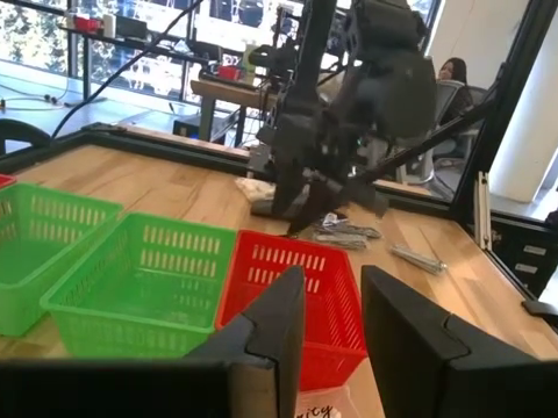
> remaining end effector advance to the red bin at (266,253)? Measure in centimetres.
Roughly 25.2 cm ahead of the tips.
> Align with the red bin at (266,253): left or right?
Easy: left.
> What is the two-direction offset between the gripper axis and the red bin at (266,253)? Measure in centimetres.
Shift 4.9 cm to the left and 11.6 cm down.
